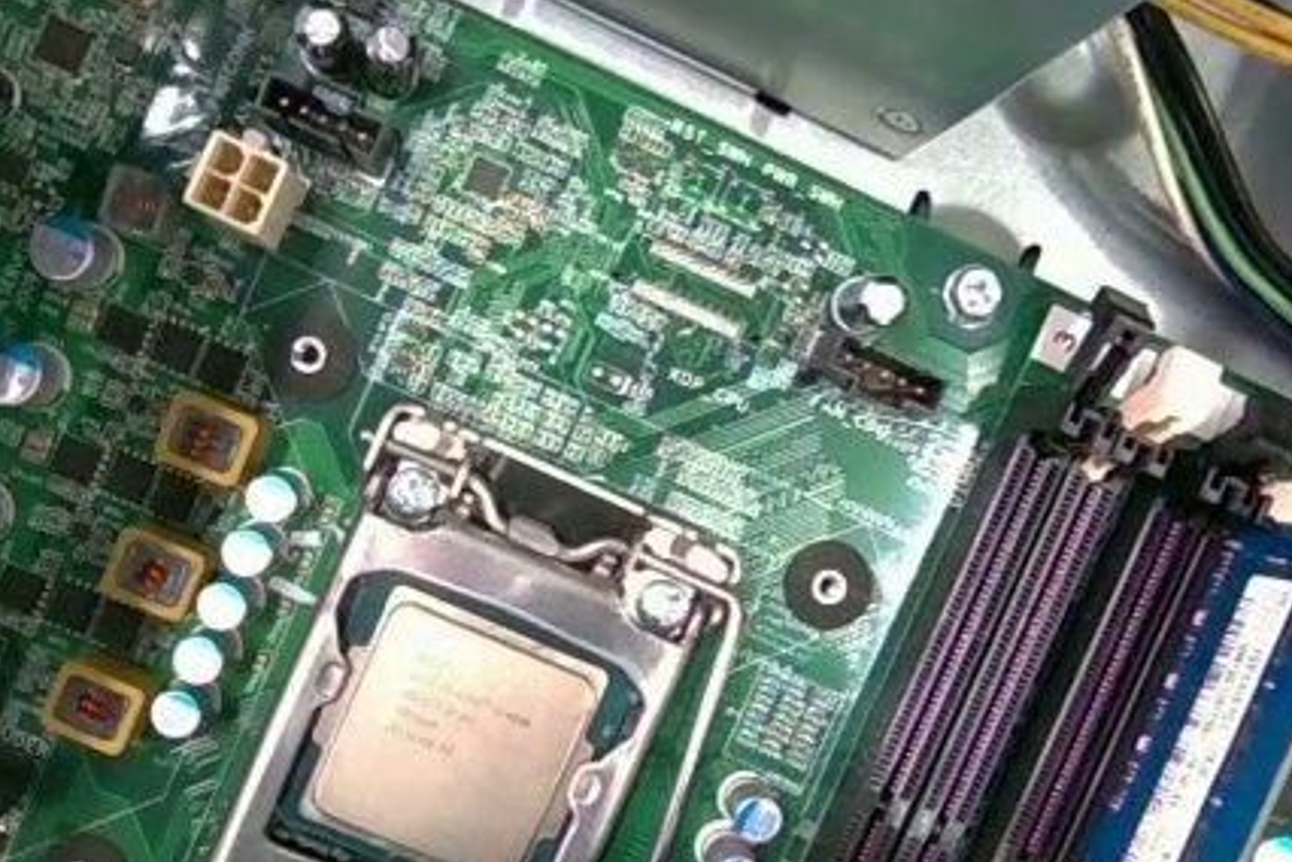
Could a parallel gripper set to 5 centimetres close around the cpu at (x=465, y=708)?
Yes
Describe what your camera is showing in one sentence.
A green computer motherboard is seen close up, with a silver processor in a metal socket frame, memory slots on the right holding a blue memory stick, and many small components around them.
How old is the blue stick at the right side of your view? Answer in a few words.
Can't tell from the photo.
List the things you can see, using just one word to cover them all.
Electronics
